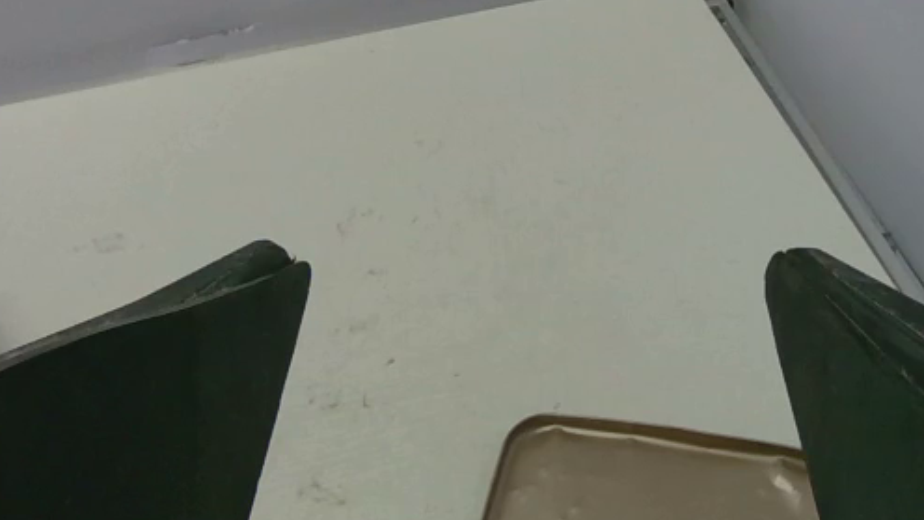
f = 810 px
(1) How far ahead of your fingertips is the tan tray at <643, 515>, counting only the way the gripper faces?
Solution: 4.1 cm
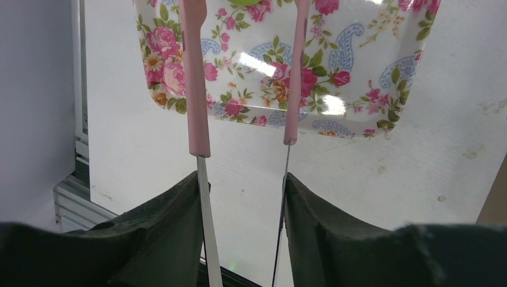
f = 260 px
(2) How far ahead of your fingertips is the floral tray at <366, 34>, counting only the way the gripper faces?
Solution: 9.5 cm
